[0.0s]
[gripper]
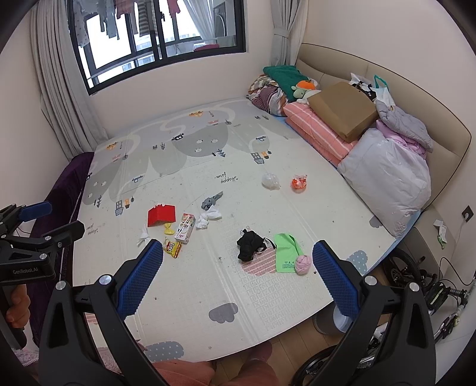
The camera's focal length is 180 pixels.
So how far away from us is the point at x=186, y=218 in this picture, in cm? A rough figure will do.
Around 74 centimetres.

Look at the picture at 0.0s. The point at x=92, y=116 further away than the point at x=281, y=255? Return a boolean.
true

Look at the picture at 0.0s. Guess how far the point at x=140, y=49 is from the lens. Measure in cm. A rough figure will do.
Close to 108 centimetres.

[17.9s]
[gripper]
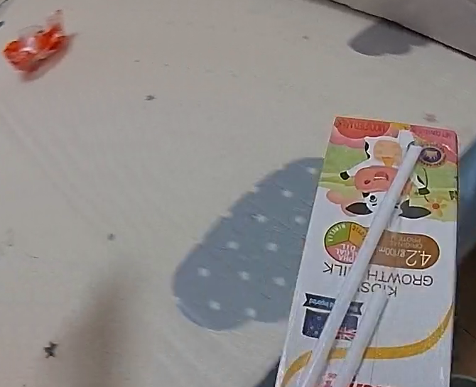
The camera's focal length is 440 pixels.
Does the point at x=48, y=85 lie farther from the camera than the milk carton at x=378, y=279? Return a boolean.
true

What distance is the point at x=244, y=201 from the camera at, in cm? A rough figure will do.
Roughly 33 centimetres.

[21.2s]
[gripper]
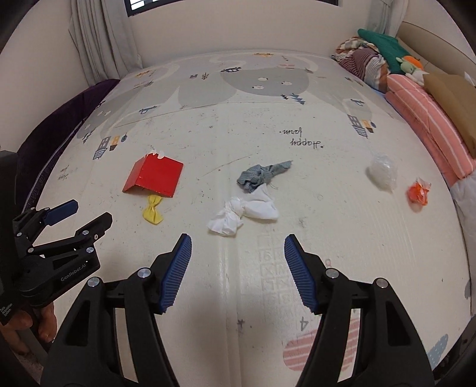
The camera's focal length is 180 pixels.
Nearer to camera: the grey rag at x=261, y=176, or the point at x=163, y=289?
The point at x=163, y=289, I think.

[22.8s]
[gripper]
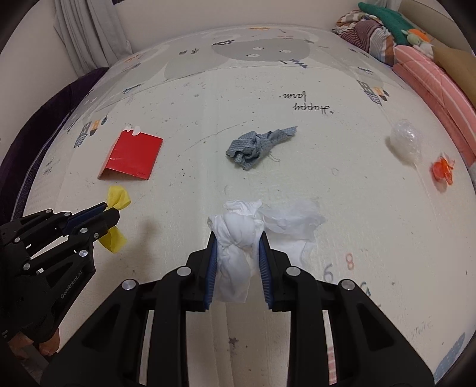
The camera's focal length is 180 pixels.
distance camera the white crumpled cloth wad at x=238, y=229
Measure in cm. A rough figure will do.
11 centimetres or so.

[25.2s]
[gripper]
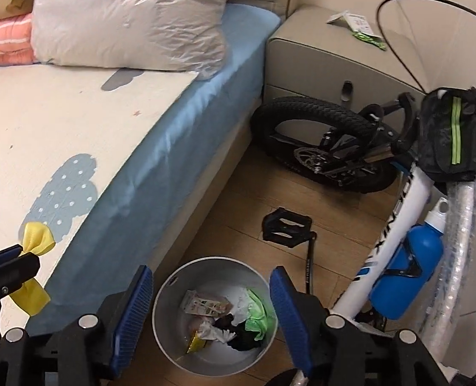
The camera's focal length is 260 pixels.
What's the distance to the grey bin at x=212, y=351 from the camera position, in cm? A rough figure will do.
The depth is 58 centimetres.

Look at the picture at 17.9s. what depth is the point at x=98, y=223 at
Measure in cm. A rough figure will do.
35 centimetres or so.

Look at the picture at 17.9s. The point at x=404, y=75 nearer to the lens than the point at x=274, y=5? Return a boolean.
true

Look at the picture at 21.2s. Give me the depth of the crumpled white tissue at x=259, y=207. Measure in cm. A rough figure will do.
I'd estimate 31 centimetres.

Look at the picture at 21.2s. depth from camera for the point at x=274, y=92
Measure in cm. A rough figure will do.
It's 56 centimetres away.

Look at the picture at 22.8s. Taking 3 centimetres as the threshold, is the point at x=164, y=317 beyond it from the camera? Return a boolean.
true

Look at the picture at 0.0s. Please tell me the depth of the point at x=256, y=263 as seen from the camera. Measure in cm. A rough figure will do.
Roughly 65 centimetres from the viewpoint.

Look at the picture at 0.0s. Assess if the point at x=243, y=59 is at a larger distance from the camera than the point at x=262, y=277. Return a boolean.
true

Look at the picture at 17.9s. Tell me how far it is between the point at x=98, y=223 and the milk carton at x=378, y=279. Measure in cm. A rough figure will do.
It comes to 28 centimetres.

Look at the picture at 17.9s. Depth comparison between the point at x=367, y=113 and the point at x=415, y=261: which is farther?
The point at x=367, y=113 is the farther one.

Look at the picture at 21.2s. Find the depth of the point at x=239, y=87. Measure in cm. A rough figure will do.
Looks like 60 centimetres.

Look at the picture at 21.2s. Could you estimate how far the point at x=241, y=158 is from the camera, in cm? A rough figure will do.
Its depth is about 40 centimetres.

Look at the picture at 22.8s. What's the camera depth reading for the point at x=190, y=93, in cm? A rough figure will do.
36 centimetres or so.

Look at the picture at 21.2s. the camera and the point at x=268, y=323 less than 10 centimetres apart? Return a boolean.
false

